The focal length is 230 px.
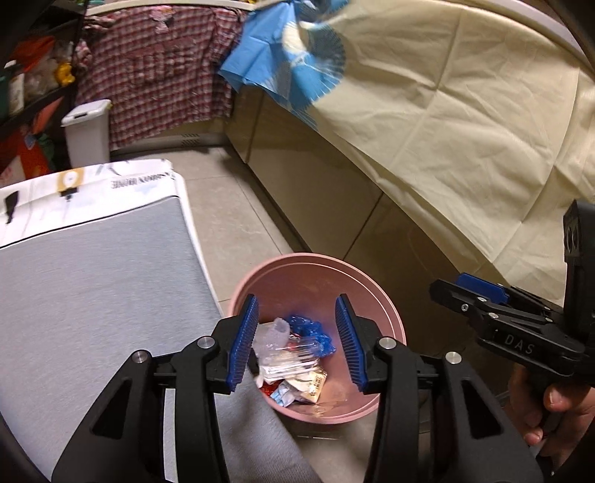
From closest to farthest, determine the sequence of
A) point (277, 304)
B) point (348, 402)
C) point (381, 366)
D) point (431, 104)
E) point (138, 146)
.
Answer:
point (381, 366) < point (431, 104) < point (348, 402) < point (277, 304) < point (138, 146)

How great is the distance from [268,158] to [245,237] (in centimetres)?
27.8

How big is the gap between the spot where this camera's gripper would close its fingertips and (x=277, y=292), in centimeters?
24.8

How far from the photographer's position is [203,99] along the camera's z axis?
2.767 ft

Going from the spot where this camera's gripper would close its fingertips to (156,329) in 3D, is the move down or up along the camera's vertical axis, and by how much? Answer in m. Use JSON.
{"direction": "down", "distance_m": 0.046}

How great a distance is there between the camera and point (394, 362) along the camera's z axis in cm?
6.5

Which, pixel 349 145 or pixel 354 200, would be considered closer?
pixel 349 145

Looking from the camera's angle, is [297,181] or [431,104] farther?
[297,181]

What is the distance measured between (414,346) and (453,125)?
39.6 cm

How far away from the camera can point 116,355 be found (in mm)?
138

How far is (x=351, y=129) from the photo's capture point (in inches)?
13.67

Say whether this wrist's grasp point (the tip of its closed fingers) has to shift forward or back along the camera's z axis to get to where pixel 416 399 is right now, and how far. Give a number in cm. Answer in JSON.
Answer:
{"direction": "back", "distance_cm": 8.3}

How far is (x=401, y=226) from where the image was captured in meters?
0.375

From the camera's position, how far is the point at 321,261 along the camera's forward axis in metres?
0.364

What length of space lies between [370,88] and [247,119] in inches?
25.72

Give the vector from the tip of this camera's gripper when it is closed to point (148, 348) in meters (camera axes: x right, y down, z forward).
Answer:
(-0.133, 0.061, 0.025)

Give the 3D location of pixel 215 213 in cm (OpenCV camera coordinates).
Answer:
(-29.7, -10.4, 78.5)

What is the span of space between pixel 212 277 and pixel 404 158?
543 millimetres

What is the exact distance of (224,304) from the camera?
0.558 m

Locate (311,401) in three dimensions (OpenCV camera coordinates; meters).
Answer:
(0.027, 0.313, 0.370)

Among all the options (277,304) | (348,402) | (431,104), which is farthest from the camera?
(277,304)

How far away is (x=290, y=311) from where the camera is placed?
42.2 cm

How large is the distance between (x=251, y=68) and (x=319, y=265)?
2.212 ft

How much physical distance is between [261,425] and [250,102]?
0.968 meters

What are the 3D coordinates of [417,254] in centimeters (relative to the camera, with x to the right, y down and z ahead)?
(20.6, 2.2, 35.6)

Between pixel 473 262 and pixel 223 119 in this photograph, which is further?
pixel 223 119

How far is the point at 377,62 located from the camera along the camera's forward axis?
0.281m
